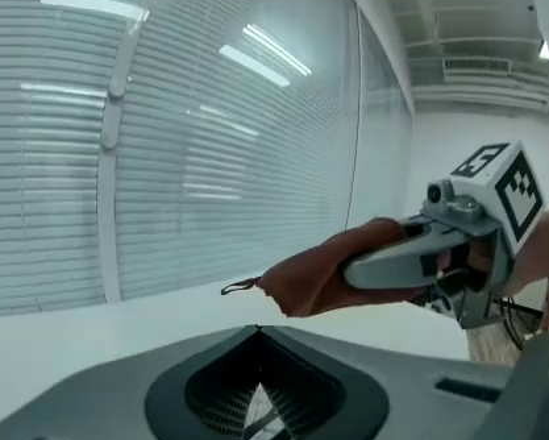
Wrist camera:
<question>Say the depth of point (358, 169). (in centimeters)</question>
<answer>about 111.8 centimeters</answer>
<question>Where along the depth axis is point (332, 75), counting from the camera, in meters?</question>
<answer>about 0.809 meters</answer>
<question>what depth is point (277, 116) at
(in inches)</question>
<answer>about 24.8 inches</answer>
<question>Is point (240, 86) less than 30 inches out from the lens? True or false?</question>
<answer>true</answer>
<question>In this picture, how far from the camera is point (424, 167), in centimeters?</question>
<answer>about 246.5 centimeters</answer>
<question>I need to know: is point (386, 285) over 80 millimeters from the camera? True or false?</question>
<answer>true</answer>
